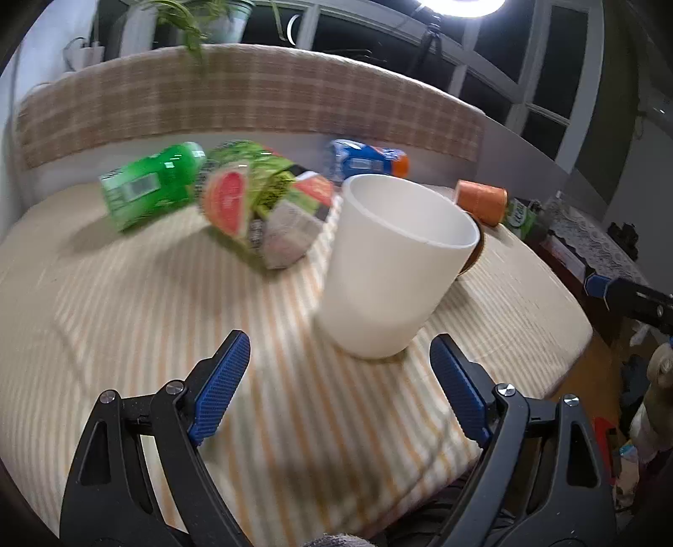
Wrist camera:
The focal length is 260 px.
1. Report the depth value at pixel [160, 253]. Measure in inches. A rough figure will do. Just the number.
8
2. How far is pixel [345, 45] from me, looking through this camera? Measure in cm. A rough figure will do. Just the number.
83
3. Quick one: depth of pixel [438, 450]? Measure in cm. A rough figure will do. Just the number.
12
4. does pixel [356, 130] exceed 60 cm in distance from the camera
no
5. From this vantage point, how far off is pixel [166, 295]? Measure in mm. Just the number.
161
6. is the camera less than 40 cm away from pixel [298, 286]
yes
